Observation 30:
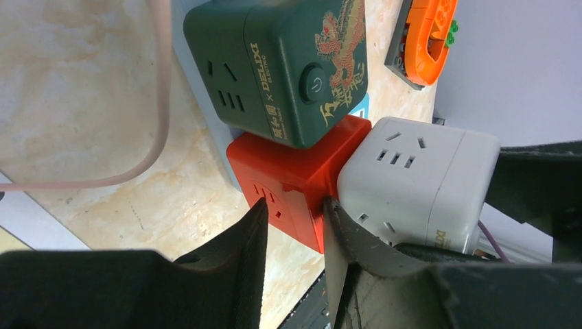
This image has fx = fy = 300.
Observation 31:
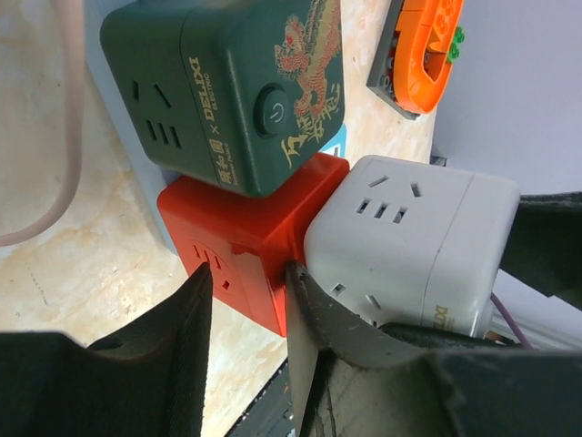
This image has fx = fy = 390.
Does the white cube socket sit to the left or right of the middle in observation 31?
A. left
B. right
B. right

